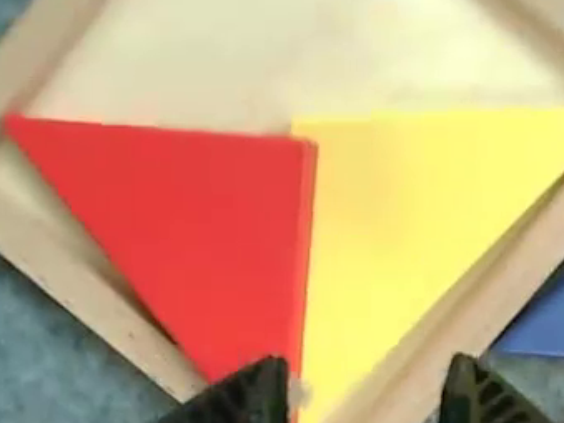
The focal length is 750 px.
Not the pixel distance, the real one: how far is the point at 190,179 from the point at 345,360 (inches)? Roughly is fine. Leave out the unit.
2
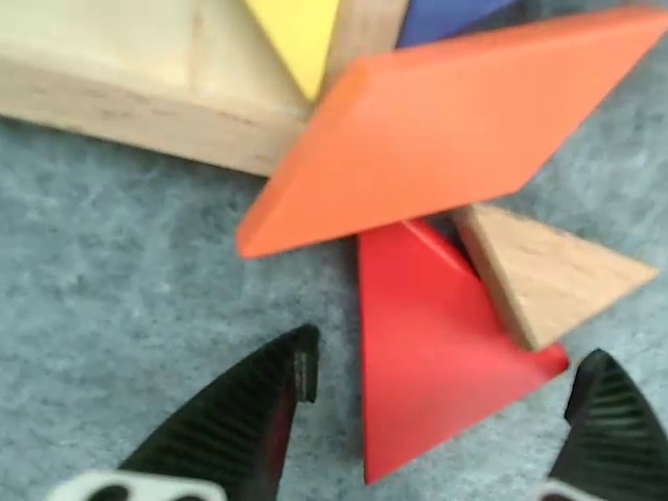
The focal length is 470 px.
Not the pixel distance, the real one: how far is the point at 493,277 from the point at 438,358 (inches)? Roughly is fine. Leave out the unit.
1
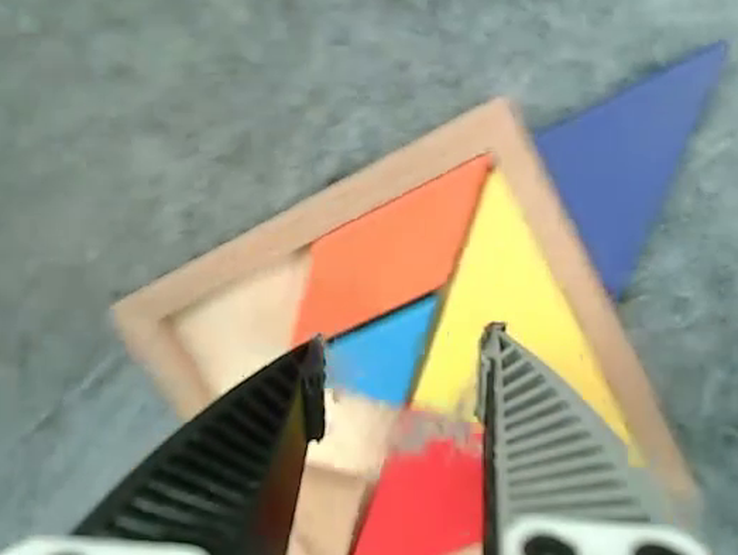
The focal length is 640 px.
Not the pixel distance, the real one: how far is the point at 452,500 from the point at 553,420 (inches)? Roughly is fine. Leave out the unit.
4
